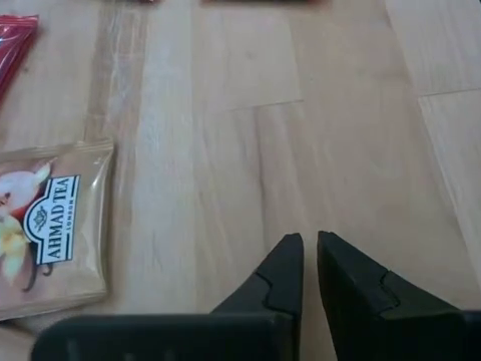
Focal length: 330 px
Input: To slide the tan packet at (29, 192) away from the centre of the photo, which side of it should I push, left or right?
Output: right
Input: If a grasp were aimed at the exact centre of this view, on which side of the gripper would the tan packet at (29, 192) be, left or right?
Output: left
